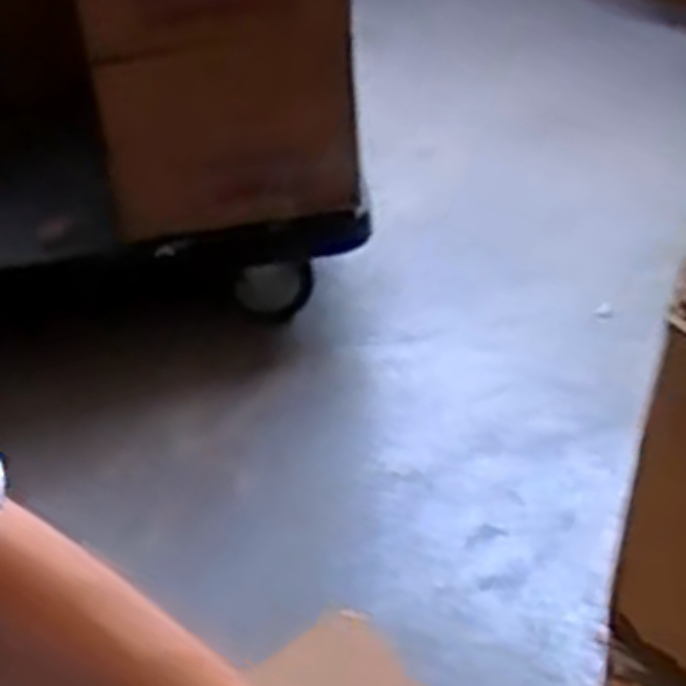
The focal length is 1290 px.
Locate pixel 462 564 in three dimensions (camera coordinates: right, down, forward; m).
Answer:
(0.129, 0.239, 1.372)

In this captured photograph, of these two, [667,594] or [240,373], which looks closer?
[667,594]

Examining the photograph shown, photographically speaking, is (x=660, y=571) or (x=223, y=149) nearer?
(x=660, y=571)

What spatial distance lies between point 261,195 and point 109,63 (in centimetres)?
23.3

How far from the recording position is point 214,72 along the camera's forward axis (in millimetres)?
1435

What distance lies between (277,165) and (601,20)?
49.17 inches

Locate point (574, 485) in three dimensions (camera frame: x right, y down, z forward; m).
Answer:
(0.267, 0.165, 1.474)

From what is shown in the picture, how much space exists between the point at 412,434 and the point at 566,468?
18.9 cm

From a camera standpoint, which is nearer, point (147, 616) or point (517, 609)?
point (147, 616)

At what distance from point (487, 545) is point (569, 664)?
189 mm

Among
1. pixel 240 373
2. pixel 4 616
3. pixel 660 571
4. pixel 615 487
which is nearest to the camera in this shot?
pixel 4 616

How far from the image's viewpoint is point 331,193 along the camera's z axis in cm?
156.2

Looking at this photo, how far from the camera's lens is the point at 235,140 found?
1481mm

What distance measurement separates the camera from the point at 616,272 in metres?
1.903

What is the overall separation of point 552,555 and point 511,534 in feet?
0.176

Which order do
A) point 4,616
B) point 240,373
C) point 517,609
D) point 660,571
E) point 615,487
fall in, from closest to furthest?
point 4,616
point 660,571
point 517,609
point 615,487
point 240,373

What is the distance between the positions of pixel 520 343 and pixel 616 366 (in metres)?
0.127

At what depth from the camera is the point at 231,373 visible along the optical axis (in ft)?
5.408

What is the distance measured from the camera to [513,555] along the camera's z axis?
1375mm

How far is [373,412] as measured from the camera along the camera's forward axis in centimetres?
158.0

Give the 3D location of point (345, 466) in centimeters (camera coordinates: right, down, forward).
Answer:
(0.3, 14.7, 152.3)

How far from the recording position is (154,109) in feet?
4.733

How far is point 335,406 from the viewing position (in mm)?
1599
